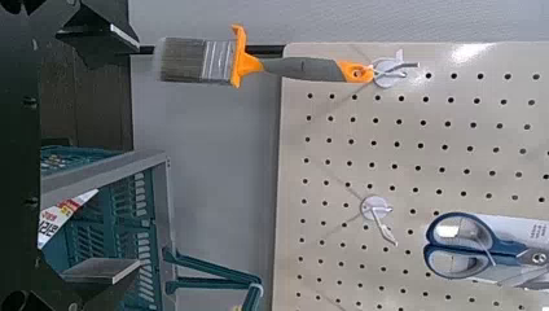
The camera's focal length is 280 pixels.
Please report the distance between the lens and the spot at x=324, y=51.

I'd estimate 36.5 cm.

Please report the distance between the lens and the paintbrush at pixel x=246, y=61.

I'd estimate 29.8 cm.

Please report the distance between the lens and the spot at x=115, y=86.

I'd estimate 45.1 cm.

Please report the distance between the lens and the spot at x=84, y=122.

I'd estimate 41.9 cm.

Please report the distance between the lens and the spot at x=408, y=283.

I'd estimate 38.4 cm.

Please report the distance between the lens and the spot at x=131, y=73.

I'd estimate 45.6 cm.

